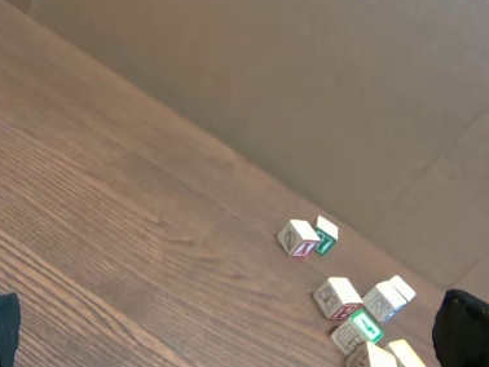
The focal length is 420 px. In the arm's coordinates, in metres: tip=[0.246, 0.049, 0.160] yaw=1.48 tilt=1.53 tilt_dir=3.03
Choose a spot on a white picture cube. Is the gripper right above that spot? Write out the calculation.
White picture cube: pixel (369, 359)
Spot straight below the gripper: below the image
Gap right in the image ≈ 0.231 m
Gap up in the image ≈ 0.159 m
Image right, in the arm's axes = (cos(yaw), sin(yaw)) = (cos(1.48), sin(1.48)) = (0.091, 0.996)
Image up, in the arm's axes = (-sin(yaw), cos(yaw)) = (-0.996, 0.091)
Move = gap right · image right + gap up · image up = 0.231 · (0.091, 0.996) + 0.159 · (-0.996, 0.091) = (-0.137, 0.245) m
Target = tip + move = (0.246, 0.049) + (-0.137, 0.245) = (0.109, 0.294) m
Distance to move = √((-0.137)² + 0.245²) = 0.281 m
Lined up (within 0.02 m)? 0.281 ≥ 0.02, so no
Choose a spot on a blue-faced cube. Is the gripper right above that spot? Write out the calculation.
Blue-faced cube: pixel (326, 228)
Spot straight below the gripper: below the image
Gap right in the image ≈ 0.238 m
Gap up in the image ≈ 0.340 m
Image right, in the arm's axes = (cos(yaw), sin(yaw)) = (cos(1.48), sin(1.48)) = (0.091, 0.996)
Image up, in the arm's axes = (-sin(yaw), cos(yaw)) = (-0.996, 0.091)
Move = gap right · image right + gap up · image up = 0.238 · (0.091, 0.996) + 0.340 · (-0.996, 0.091) = (-0.317, 0.268) m
Target = tip + move = (0.246, 0.049) + (-0.317, 0.268) = (-0.071, 0.317) m
Distance to move = √((-0.317)² + 0.268²) = 0.415 m
Lined up (within 0.02 m)? 0.415 ≥ 0.02, so no
